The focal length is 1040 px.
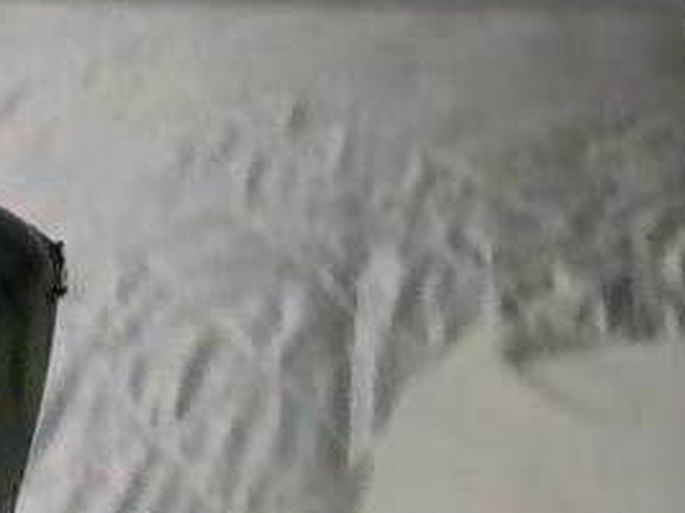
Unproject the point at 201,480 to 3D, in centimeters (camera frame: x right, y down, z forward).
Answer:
(-8.3, 13.2, 61.9)

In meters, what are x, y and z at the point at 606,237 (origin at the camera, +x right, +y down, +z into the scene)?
(0.204, -0.015, 0.818)

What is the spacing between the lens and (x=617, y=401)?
0.461 m

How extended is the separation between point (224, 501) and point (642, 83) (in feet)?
2.073

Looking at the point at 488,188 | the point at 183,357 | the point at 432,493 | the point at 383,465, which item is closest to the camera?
the point at 432,493

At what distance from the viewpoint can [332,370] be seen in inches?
27.47

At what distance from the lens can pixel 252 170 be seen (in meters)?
0.916

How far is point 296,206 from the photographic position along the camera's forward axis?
2.831 feet

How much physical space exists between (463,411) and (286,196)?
409mm

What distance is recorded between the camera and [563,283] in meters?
0.773

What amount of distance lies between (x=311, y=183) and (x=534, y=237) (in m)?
0.196

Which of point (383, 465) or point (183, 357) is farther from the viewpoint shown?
point (183, 357)

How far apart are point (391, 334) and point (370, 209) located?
0.534 feet

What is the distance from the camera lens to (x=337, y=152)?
3.077 feet

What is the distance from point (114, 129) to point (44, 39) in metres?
0.261

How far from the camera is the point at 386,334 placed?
72.7cm

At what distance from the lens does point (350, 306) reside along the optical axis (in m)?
0.755

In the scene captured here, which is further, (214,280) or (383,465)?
(214,280)

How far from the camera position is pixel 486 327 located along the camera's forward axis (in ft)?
2.406

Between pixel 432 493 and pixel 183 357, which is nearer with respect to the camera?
pixel 432 493

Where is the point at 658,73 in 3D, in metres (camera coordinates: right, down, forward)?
(0.313, -0.182, 1.043)

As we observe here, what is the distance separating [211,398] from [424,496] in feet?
0.827

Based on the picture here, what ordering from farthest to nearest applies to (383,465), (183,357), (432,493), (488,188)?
(488,188), (183,357), (383,465), (432,493)
